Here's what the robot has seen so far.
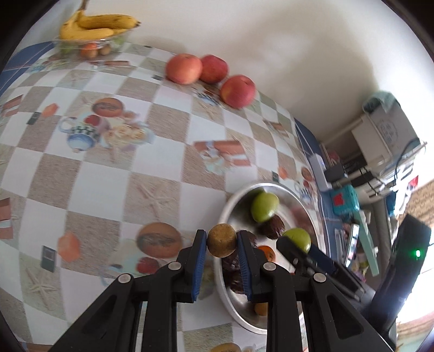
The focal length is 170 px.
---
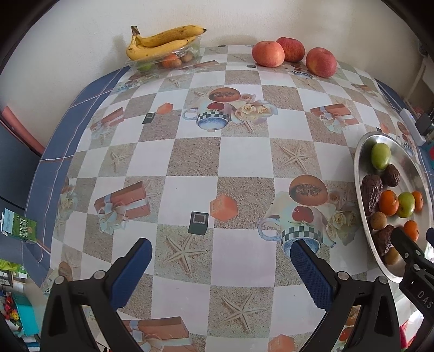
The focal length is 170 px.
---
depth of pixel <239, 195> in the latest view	18.2 cm
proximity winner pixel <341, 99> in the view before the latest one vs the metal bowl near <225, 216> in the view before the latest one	The metal bowl near <225, 216> in the view before the latest one
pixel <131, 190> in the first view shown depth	16.7 cm
